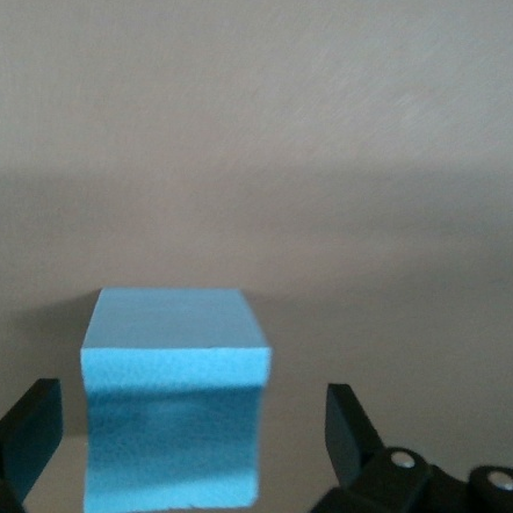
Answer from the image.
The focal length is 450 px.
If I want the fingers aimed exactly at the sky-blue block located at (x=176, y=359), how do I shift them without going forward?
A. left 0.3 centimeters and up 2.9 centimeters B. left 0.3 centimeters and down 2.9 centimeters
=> A
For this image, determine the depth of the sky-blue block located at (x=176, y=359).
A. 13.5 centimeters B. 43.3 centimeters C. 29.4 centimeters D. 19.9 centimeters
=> A
